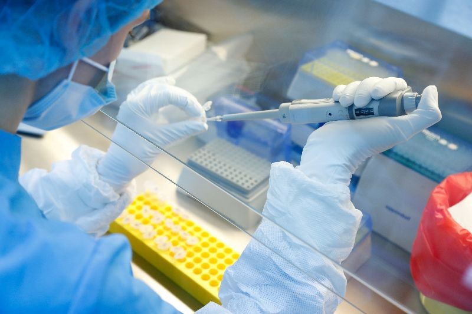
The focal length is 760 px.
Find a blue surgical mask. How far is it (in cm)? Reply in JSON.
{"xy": [71, 101], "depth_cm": 91.9}
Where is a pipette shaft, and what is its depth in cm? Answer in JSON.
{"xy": [333, 110], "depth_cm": 89.1}
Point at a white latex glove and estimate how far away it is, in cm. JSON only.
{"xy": [363, 134], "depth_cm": 87.6}
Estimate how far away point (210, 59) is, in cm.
120.0
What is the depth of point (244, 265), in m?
0.926
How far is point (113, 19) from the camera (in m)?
0.837
